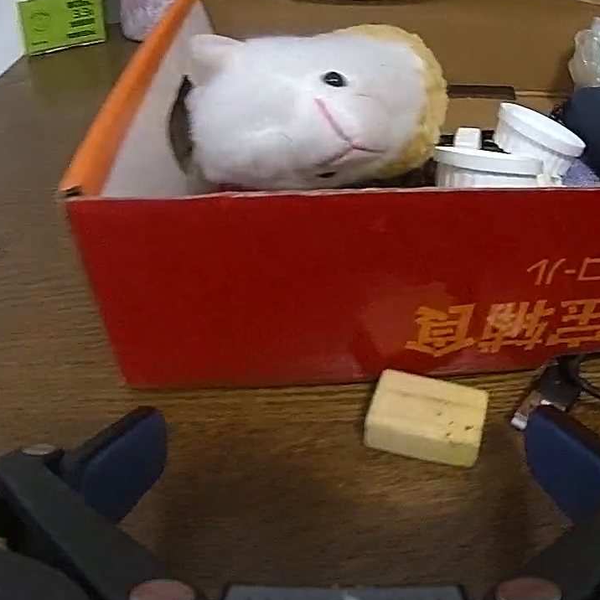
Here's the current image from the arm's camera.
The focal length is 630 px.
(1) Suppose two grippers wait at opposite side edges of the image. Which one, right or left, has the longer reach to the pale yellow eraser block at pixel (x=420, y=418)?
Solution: Left
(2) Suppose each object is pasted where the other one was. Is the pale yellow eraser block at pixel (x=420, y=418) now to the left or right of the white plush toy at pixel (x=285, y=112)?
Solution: Left
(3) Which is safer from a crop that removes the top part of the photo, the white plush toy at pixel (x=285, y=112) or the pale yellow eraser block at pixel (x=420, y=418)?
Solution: The pale yellow eraser block
